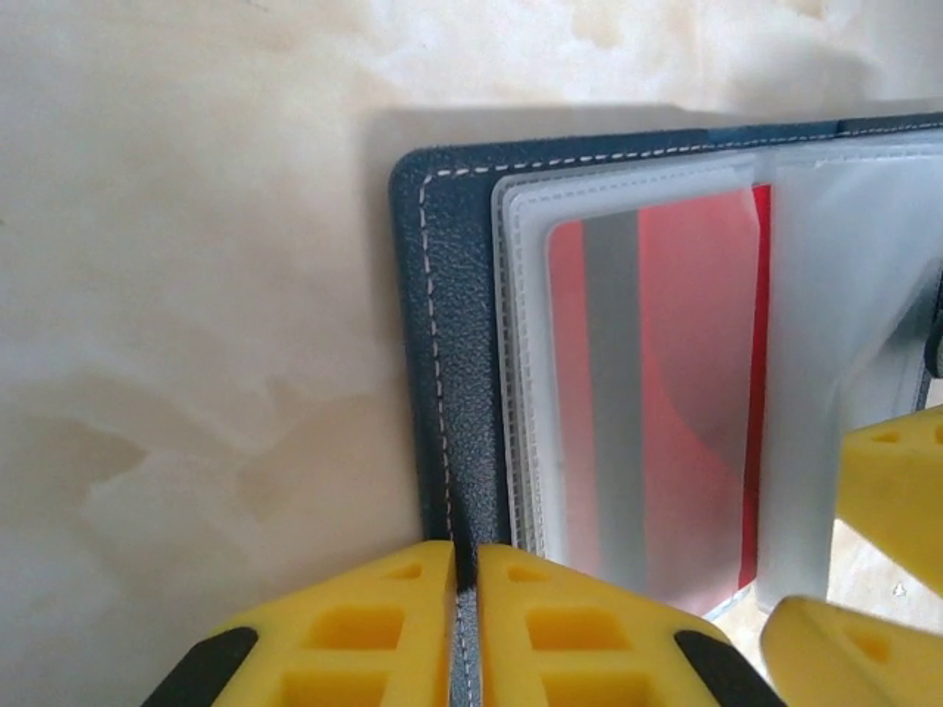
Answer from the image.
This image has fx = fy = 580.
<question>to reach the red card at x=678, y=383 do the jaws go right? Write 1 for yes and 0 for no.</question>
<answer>1</answer>
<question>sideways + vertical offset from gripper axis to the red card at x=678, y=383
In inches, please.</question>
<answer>right: 1.5 inches, then up: 0.8 inches</answer>
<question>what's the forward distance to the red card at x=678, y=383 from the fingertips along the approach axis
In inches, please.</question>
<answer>0.9 inches</answer>
